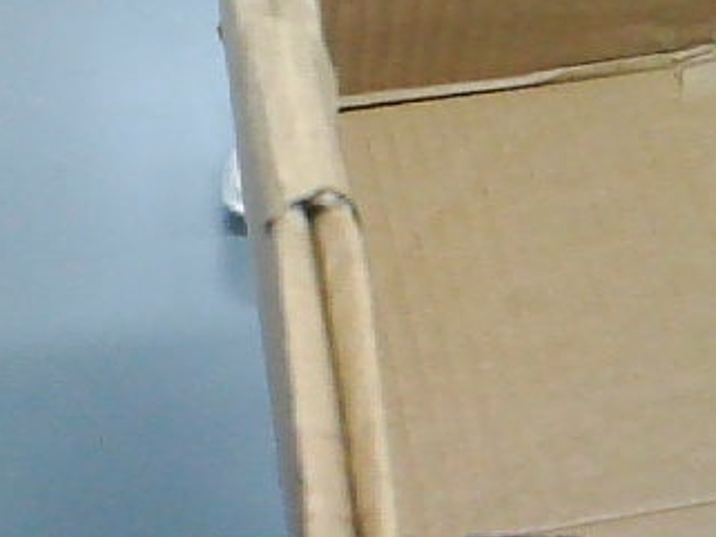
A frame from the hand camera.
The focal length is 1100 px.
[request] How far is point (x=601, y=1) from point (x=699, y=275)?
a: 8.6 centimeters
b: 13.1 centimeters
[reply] a
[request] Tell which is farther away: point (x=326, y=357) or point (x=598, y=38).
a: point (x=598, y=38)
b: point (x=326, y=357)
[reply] a
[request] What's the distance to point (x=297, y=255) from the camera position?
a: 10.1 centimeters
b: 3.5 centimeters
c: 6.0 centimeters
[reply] a
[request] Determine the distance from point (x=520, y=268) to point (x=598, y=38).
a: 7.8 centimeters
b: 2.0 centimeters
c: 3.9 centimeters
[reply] a
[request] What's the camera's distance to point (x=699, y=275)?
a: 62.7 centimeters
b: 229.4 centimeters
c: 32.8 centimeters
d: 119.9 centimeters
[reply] c
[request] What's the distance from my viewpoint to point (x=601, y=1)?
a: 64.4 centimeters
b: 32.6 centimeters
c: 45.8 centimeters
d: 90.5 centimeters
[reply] b
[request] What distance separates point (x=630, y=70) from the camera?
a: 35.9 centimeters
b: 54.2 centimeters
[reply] a
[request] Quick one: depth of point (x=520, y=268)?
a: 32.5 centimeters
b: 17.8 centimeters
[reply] a
